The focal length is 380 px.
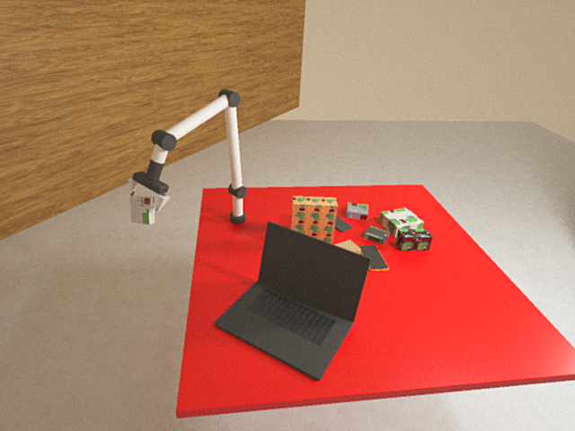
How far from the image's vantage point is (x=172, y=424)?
6.038 ft

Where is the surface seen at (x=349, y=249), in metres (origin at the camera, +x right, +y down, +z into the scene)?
(0.243, 0.131, 1.494)

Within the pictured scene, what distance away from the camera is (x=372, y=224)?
171.0 cm

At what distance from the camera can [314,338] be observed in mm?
1131

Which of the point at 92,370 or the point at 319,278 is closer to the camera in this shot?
the point at 319,278

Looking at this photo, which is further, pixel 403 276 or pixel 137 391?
pixel 137 391

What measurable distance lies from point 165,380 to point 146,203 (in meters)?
1.22

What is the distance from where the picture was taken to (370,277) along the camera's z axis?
139.5 centimetres

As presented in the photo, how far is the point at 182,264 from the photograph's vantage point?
9.377 feet

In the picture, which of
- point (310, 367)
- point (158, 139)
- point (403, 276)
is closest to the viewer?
point (310, 367)

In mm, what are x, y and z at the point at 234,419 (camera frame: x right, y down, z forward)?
(-261, 998, 1874)

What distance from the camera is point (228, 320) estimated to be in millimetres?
1176

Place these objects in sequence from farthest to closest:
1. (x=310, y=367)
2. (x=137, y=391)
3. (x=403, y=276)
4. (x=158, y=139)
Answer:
(x=137, y=391)
(x=403, y=276)
(x=158, y=139)
(x=310, y=367)

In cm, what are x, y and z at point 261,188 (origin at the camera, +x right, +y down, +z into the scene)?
(-13.0, -13.9, 195.3)

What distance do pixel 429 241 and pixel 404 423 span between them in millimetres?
994

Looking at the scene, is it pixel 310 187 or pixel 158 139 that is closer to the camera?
pixel 158 139

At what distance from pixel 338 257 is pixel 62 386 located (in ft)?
5.64

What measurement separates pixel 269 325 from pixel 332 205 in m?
0.50

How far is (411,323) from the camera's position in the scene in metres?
1.22

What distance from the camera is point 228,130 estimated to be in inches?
56.46

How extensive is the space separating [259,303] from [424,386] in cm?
53.3

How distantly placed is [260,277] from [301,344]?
0.991 feet

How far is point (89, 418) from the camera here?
1844mm
